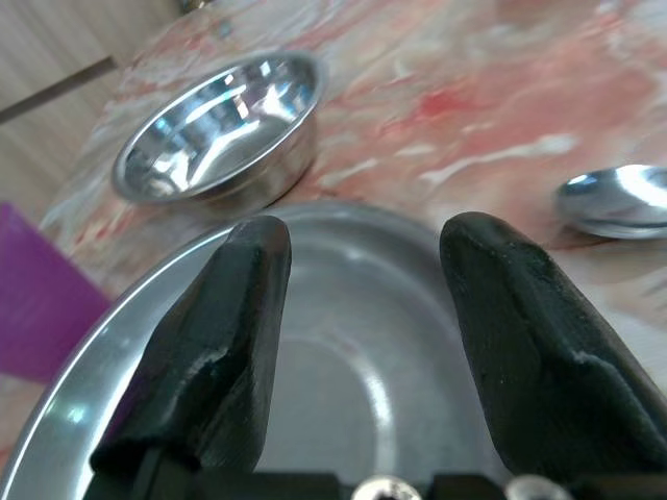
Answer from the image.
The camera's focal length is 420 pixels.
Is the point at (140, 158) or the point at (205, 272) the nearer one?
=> Pretty sure it's the point at (205, 272).
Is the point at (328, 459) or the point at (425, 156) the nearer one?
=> Pretty sure it's the point at (328, 459).
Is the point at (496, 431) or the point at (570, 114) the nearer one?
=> Pretty sure it's the point at (496, 431).
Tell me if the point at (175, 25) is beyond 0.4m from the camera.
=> Yep.
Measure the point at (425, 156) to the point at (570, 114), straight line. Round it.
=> I get 0.07m.
